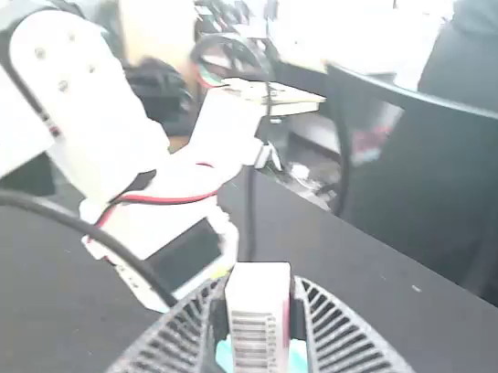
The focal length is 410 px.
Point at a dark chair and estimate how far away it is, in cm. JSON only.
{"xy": [428, 175], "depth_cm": 74.0}
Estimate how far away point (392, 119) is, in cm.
76.1
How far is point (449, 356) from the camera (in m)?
0.398
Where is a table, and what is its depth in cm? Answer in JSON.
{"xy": [382, 303], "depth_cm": 45.0}
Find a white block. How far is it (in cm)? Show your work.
Location: (256, 347)
Endpoints: (232, 350), (288, 350)
Apparent span = 288 - 232 = 56 px
Physical span: about 1.7 cm
Distance from the camera = focal length * physical span / apparent span = 410 * 1.7 / 56 = 12.4 cm
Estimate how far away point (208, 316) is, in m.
0.106
